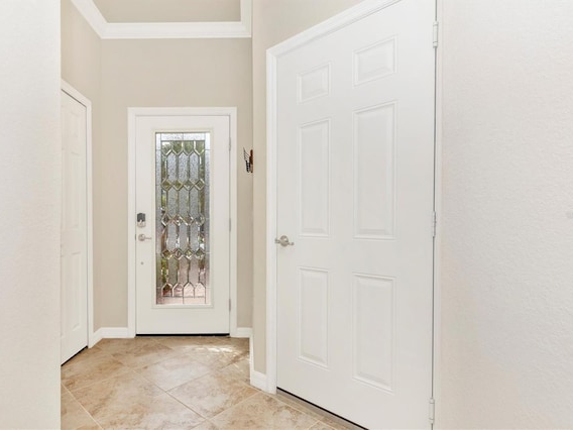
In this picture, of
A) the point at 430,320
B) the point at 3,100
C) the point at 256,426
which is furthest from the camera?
the point at 256,426

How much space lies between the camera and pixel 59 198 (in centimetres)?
120

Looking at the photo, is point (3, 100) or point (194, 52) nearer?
point (3, 100)

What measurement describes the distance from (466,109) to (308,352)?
1.38m

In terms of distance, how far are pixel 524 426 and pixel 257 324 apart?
1357 mm

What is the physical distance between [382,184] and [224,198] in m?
1.68

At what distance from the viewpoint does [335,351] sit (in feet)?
5.54

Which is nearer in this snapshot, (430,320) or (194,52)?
(430,320)

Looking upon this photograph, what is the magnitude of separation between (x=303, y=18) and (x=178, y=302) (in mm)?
2372

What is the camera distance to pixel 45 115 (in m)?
1.12

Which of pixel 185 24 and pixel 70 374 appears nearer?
pixel 70 374

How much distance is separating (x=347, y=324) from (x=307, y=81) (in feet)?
4.21

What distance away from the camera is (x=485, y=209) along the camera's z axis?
116 centimetres

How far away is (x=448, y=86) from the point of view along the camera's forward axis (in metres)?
1.30

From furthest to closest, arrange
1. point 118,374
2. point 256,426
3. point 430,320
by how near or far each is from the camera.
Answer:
point 118,374 > point 256,426 > point 430,320

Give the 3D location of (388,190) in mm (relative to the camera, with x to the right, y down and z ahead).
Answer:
(459, -111, 1504)

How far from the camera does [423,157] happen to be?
139cm

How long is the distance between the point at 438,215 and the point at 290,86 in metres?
1.07

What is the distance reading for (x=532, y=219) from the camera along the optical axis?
1019 millimetres

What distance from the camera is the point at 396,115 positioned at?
4.79 ft

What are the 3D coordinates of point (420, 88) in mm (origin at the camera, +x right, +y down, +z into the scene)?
(553, -525, 1390)

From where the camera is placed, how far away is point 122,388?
2.00 metres

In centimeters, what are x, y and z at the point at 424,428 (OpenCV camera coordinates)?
(58, 89, 140)
